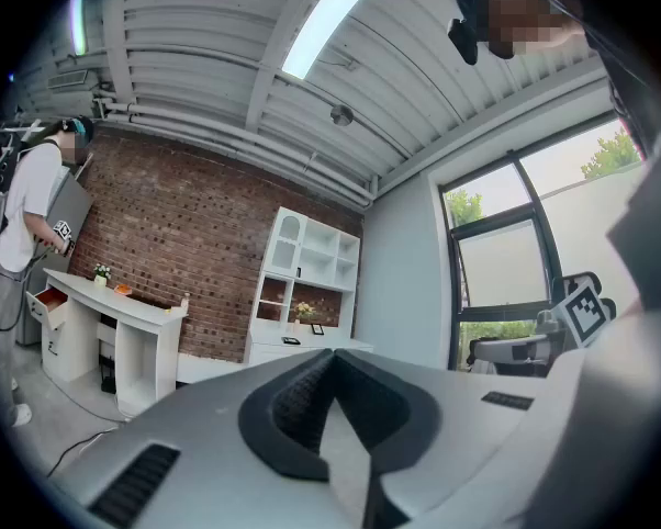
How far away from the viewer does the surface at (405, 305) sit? About 152.5 centimeters.
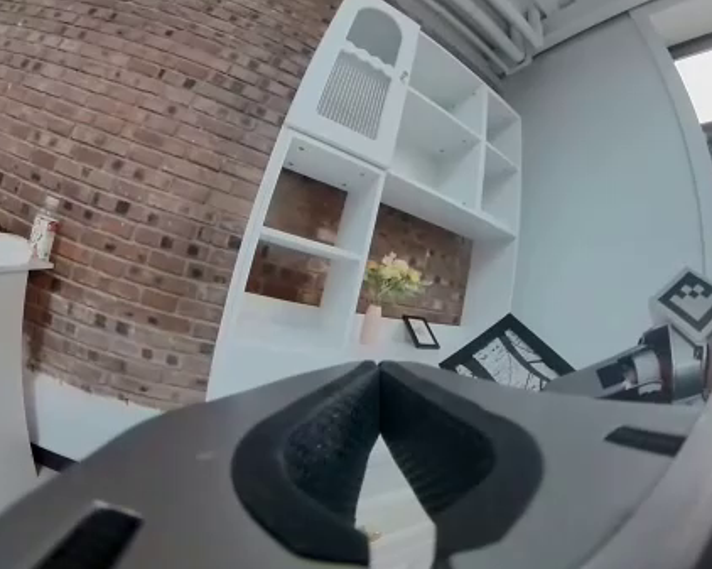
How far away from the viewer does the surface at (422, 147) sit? About 95.2 centimeters.
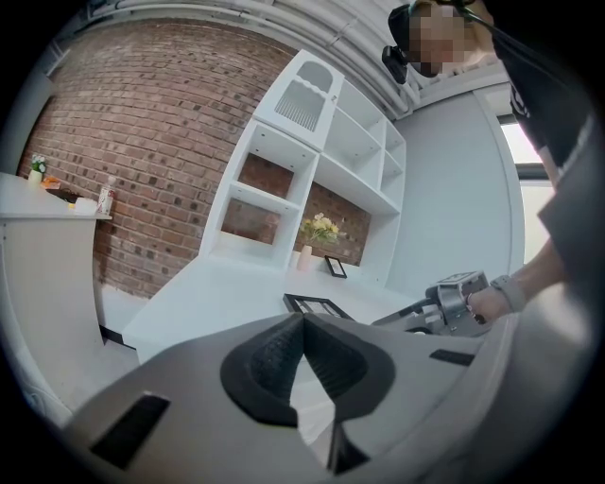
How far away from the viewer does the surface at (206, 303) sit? About 17.4 centimeters.
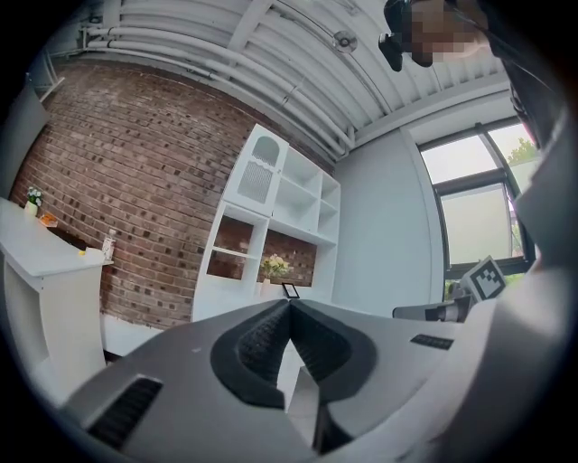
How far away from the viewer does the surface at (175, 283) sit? About 69.6 centimeters.
